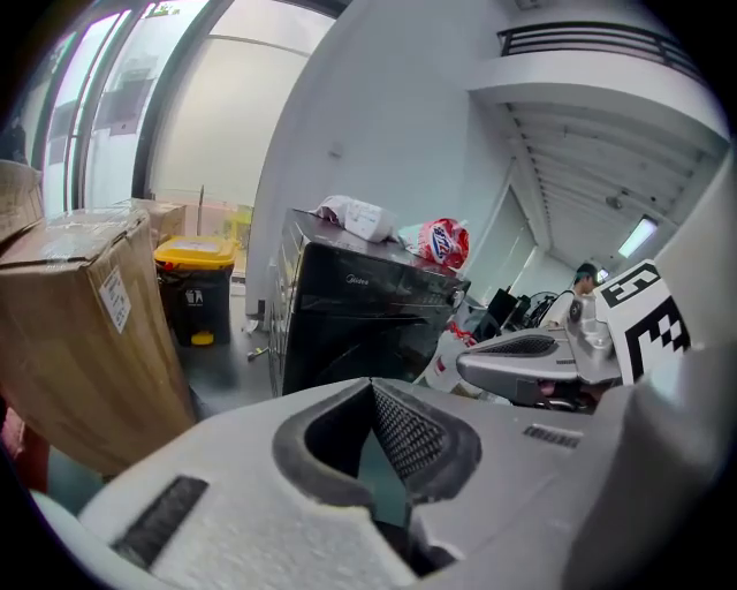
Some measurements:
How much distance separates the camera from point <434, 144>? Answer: around 1067 millimeters
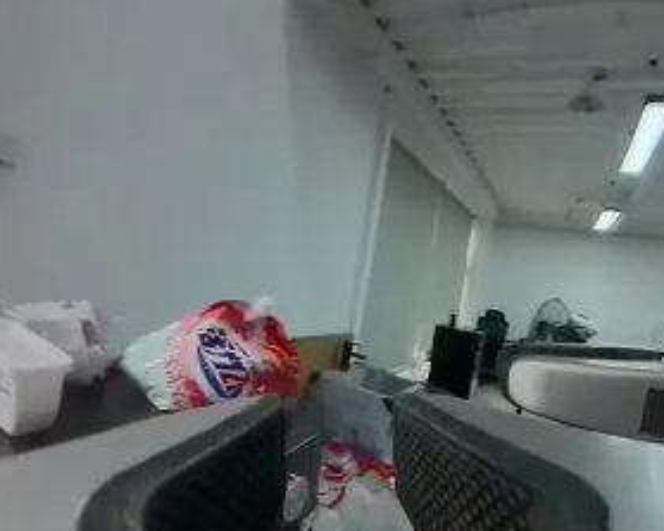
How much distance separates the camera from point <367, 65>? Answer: around 2129 millimeters
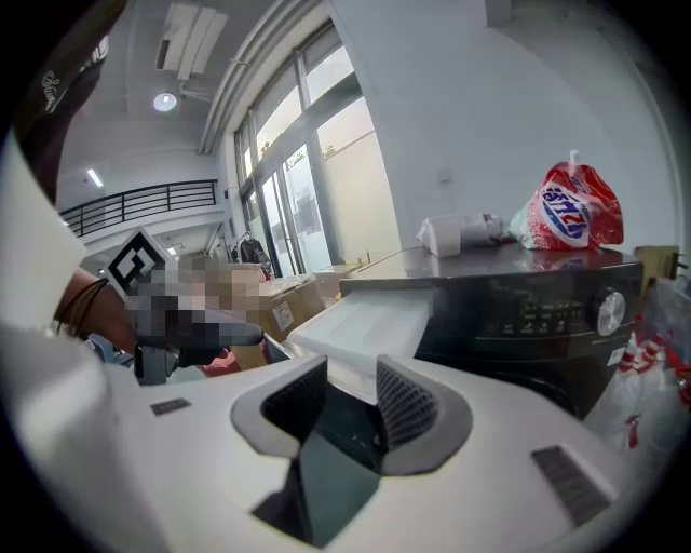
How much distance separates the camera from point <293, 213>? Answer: around 2265 millimeters
